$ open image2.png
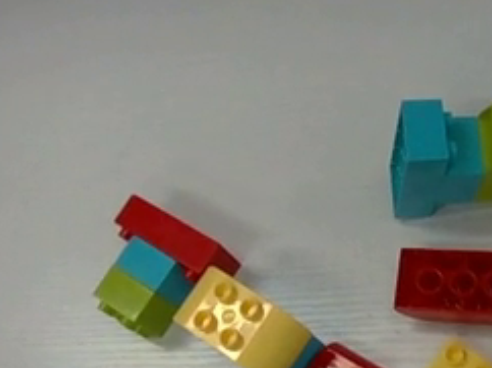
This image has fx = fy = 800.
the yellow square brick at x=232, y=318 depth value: 360 mm
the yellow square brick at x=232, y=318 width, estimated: 30 mm
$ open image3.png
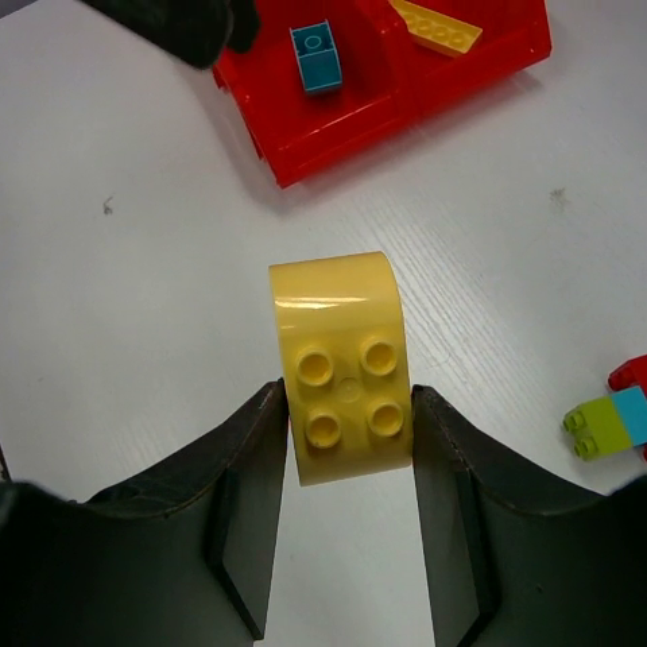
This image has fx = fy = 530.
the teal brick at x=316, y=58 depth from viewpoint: 411 mm
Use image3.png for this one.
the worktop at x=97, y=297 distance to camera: 402 mm
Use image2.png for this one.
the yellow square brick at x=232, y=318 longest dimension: 58 mm
